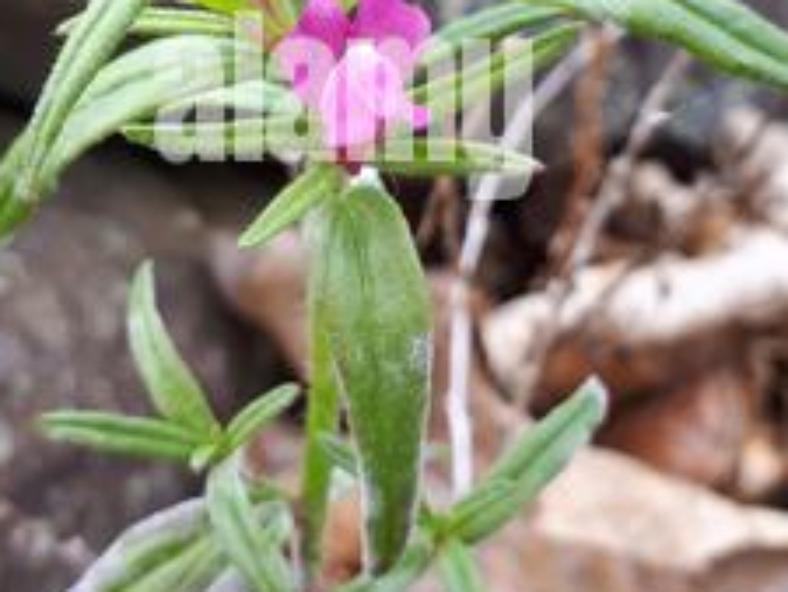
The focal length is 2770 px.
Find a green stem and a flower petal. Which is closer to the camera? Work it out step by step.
Green stem: at (316, 446), depth ≈ 24.9 cm
Flower petal: at (313, 47), depth ≈ 21.5 cm
Depths: 21.5 < 24.9
Closer to the camera: flower petal
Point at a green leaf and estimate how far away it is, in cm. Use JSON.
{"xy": [106, 36], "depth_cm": 19.9}
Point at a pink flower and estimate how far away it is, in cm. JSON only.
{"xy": [355, 64], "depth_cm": 21.2}
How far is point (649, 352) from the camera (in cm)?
34.4
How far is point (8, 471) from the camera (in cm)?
30.3
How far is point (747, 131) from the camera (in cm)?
35.9
